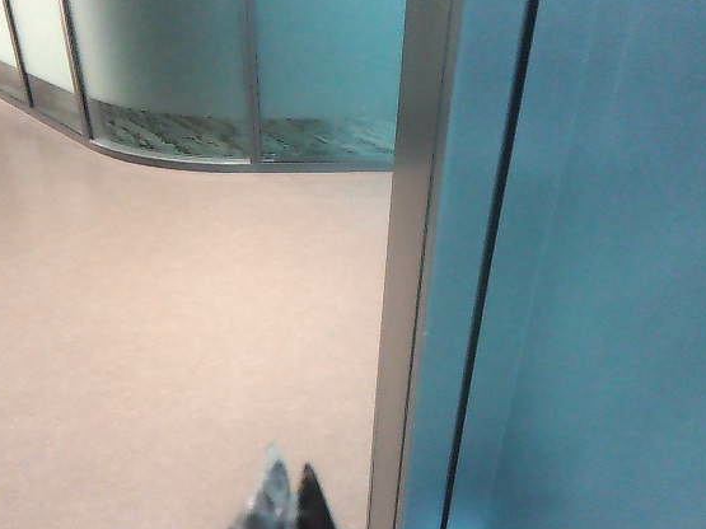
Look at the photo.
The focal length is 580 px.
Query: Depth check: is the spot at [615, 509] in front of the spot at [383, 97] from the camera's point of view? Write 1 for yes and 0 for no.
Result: 1
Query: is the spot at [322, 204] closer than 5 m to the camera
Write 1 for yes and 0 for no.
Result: 1
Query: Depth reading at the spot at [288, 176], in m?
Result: 2.65
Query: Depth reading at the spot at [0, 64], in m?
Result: 3.20
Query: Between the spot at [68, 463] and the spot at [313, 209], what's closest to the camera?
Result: spot at [68, 463]
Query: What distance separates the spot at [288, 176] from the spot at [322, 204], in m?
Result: 0.34
